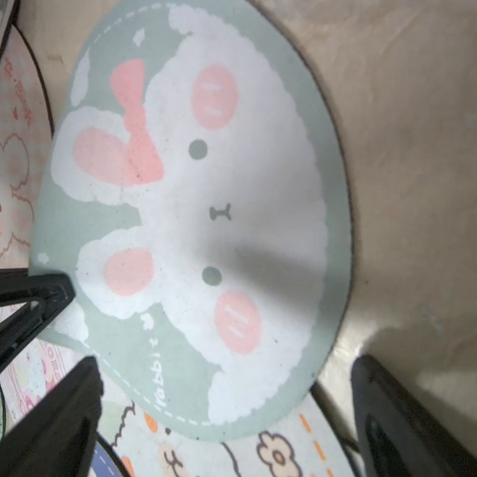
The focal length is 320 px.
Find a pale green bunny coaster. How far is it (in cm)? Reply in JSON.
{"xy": [193, 203], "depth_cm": 12.5}
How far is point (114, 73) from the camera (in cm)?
14.5
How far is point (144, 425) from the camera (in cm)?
16.8
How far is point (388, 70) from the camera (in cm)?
8.4
